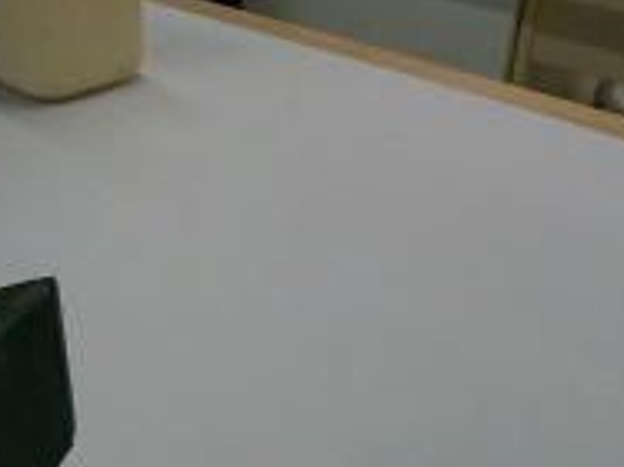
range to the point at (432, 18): 63 in
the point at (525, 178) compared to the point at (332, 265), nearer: the point at (332, 265)
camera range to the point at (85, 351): 9 in
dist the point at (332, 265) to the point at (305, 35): 15 in
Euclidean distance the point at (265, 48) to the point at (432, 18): 45 in
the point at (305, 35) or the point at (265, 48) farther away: the point at (305, 35)
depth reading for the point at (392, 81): 19 in
